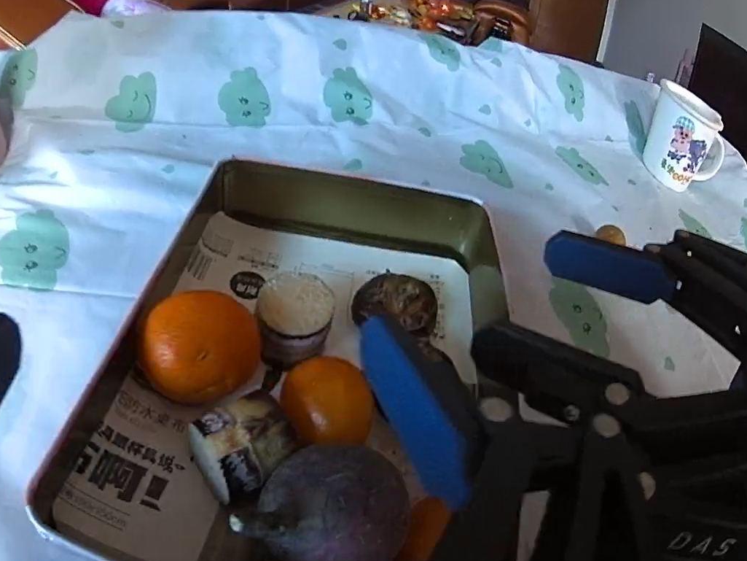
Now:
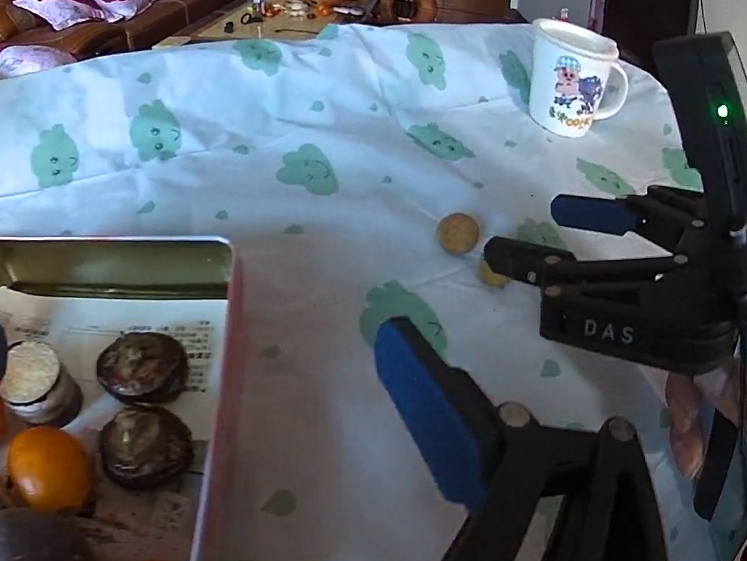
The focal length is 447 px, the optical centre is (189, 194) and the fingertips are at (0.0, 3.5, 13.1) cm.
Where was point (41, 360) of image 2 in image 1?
[311, 291]
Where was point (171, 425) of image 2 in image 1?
[448, 360]
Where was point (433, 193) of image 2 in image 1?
[585, 207]
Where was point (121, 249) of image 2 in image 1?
[366, 194]
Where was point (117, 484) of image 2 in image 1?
[385, 421]
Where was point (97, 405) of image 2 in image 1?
[344, 344]
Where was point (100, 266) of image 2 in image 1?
[337, 207]
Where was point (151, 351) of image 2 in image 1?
[416, 291]
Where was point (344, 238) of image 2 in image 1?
[525, 227]
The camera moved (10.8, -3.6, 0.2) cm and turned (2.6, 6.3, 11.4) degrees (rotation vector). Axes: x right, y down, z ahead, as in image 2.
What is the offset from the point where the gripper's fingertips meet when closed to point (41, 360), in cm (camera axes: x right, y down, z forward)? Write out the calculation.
Same point in image 1: (311, 291)
Lens distortion: too large to triangulate
Depth ≈ 18.3 cm
Right of the camera ≈ -6.7 cm
Down from the camera ≈ 7.4 cm
Offset = (right, down, depth) - fingertips = (-6.7, 7.4, 18.3) - (0.0, 3.5, 13.1) = (-6.7, 3.9, 5.2) cm
If I closed now, would that point be between the fingertips? no
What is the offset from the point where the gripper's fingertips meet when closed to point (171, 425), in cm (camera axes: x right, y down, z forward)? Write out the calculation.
Same point in image 1: (448, 360)
Lens distortion: too large to triangulate
Depth ≈ 15.9 cm
Right of the camera ≈ -0.7 cm
Down from the camera ≈ 9.1 cm
Offset = (right, down, depth) - fingertips = (-0.7, 9.1, 15.9) - (0.0, 3.5, 13.1) = (-0.7, 5.6, 2.8) cm
If I closed now, would that point be between the fingertips? no
